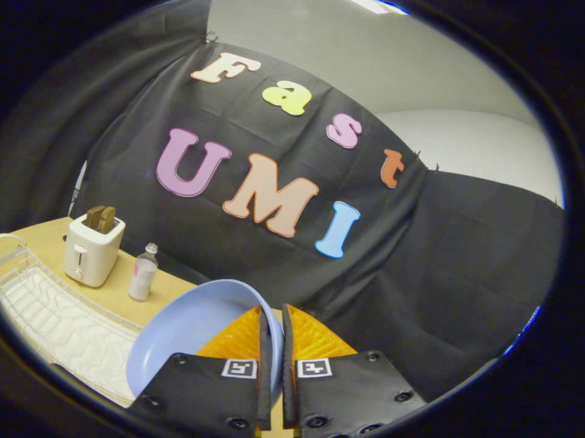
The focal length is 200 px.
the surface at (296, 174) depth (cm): 84.5
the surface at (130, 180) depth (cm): 61.3
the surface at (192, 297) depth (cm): 20.5
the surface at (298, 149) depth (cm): 85.3
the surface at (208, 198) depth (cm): 73.5
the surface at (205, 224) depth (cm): 73.6
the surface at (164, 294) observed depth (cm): 47.3
